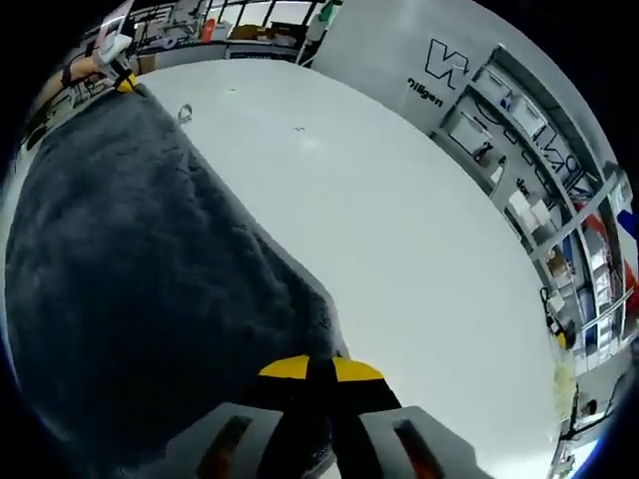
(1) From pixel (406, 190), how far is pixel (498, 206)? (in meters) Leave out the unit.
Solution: 1.281
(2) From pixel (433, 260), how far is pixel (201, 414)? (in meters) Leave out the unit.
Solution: 0.248
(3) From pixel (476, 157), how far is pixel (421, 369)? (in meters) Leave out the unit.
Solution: 1.855
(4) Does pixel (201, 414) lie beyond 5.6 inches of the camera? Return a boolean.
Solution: false
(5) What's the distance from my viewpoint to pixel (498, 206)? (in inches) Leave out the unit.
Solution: 38.8
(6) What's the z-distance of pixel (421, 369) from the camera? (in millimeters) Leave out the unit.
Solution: 139
